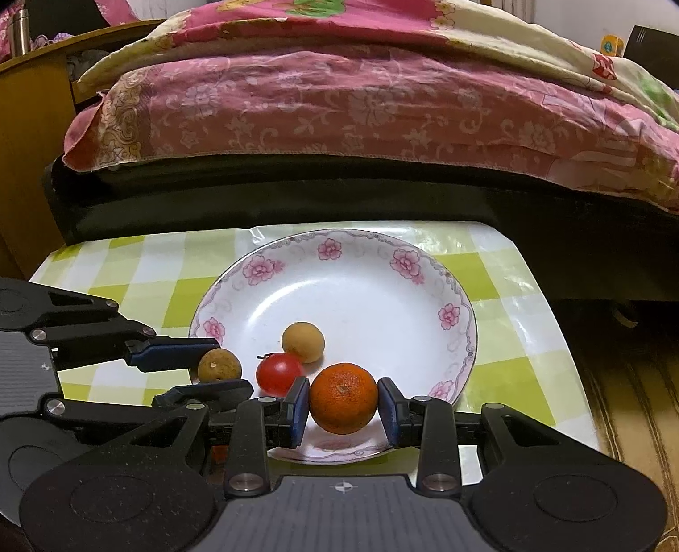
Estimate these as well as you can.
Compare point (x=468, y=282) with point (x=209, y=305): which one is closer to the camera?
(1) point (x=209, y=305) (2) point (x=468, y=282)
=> (1) point (x=209, y=305)
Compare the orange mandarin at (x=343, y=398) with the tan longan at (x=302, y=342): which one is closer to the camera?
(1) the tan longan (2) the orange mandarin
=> (2) the orange mandarin
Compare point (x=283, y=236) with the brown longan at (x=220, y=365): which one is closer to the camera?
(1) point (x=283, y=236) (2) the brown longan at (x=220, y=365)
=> (2) the brown longan at (x=220, y=365)
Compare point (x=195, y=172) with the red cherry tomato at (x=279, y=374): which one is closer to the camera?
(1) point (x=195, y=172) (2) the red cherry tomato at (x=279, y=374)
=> (2) the red cherry tomato at (x=279, y=374)
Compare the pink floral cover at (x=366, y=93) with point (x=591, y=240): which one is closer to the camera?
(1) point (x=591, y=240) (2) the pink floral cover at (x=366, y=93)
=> (2) the pink floral cover at (x=366, y=93)
